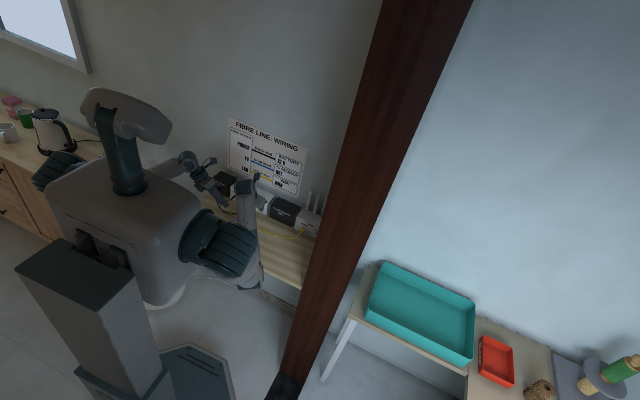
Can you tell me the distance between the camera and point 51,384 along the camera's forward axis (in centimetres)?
167.2

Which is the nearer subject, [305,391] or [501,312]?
[501,312]

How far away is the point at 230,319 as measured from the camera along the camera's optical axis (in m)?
2.114

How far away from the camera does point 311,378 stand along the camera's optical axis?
1941mm

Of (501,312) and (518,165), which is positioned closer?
(518,165)

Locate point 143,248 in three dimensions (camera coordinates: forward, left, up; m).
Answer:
(0.651, 0.358, -0.098)

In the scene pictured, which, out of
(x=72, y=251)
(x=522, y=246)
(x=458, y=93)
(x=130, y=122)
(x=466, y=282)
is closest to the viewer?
(x=130, y=122)

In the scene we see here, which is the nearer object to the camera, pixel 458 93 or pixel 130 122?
pixel 130 122

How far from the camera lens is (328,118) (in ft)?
4.276

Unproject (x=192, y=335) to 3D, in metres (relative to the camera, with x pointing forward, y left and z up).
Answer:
(1.992, 0.792, -0.842)

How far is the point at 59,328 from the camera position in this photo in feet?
2.548

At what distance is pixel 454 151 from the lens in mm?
1174

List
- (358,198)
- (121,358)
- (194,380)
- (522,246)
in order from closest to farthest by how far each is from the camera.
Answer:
(121,358) < (358,198) < (522,246) < (194,380)

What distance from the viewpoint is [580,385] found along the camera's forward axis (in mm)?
1332

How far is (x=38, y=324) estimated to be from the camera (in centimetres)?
186.9

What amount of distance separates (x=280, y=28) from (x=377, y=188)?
71.5 cm

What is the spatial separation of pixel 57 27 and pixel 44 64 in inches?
13.67

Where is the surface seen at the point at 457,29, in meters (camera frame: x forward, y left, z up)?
(0.651, -0.279, 0.346)

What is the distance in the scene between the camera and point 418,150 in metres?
1.227

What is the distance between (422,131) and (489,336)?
1008 millimetres

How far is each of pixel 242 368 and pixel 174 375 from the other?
43.6 cm

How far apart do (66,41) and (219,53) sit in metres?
0.948

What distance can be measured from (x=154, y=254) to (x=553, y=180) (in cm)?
123.0
